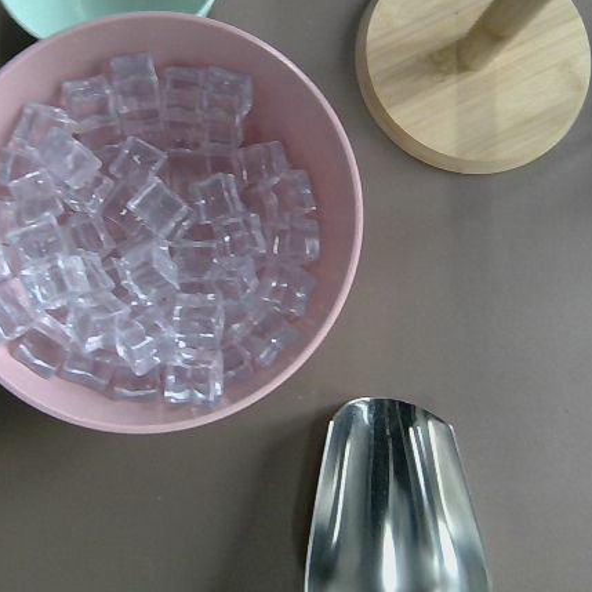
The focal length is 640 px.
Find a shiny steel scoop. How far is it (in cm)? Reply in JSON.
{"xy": [392, 522], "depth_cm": 35.6}
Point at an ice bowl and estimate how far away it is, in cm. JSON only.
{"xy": [294, 115], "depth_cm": 32.7}
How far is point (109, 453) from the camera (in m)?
0.375
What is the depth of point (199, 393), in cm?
30.6
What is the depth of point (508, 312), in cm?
39.9
